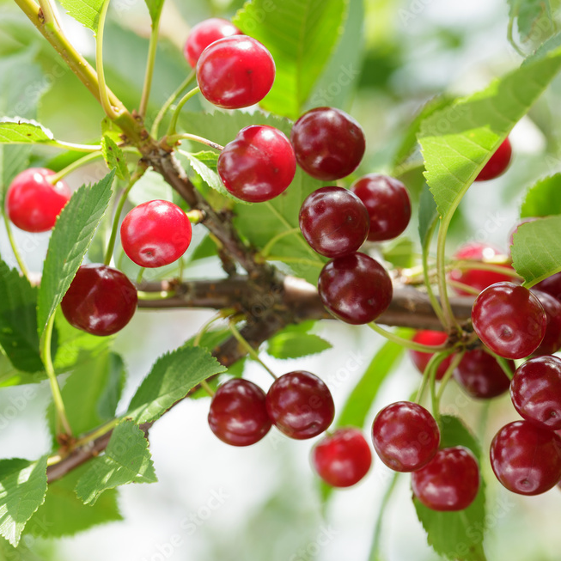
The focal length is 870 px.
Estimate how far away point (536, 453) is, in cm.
19.8
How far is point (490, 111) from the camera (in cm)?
16.7
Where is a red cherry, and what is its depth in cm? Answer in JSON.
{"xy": [35, 200], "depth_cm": 22.9}
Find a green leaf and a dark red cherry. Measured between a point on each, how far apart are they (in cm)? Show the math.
Green leaf: at (71, 244), depth ≈ 19.4 cm
Dark red cherry: at (355, 289), depth ≈ 19.9 cm
Offset across the image ≈ 6.4 cm
Depth offset = 19.9 - 19.4 = 0.5 cm
Straight-line distance = √(offset across the image² + depth offset²) = √(6.4² + 0.5²) = 6.4 cm
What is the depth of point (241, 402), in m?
0.21
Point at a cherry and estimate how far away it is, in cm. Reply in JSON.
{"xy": [527, 458], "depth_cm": 19.8}
